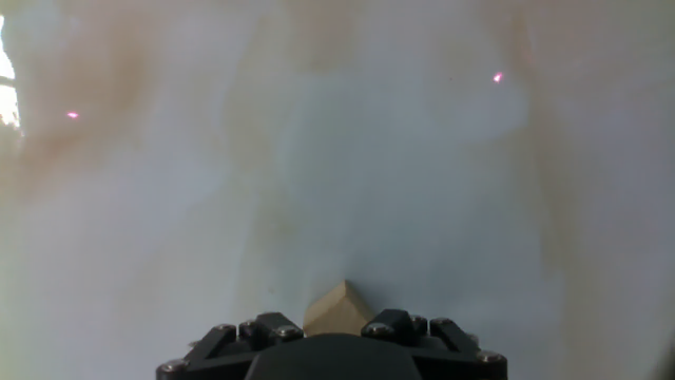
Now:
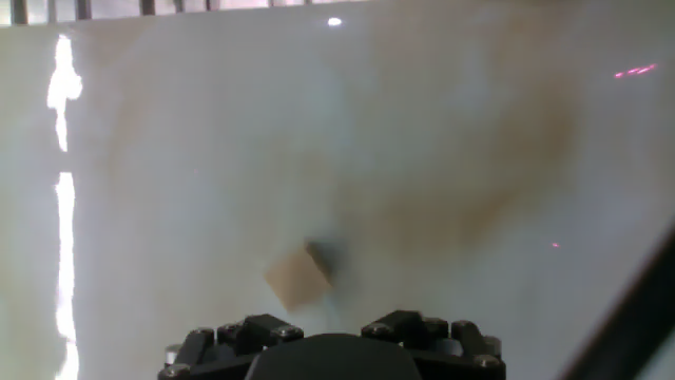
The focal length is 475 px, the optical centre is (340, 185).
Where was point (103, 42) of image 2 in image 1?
out of view
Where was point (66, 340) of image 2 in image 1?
out of view
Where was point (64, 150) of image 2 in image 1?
out of view
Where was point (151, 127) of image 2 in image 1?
out of view
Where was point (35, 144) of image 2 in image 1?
out of view
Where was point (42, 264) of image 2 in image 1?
out of view
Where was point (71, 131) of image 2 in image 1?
out of view
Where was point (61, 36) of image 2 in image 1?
out of view
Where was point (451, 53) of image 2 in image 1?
out of view
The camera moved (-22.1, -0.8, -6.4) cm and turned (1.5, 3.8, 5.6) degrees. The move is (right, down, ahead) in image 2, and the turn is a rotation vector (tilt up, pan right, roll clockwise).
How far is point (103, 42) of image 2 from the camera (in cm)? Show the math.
In image 1: out of view, so can't triangulate
Estimated depth ≈ 30.5 cm
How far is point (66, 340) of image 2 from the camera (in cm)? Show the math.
In image 1: out of view, so can't triangulate
Estimated depth ≈ 31.3 cm
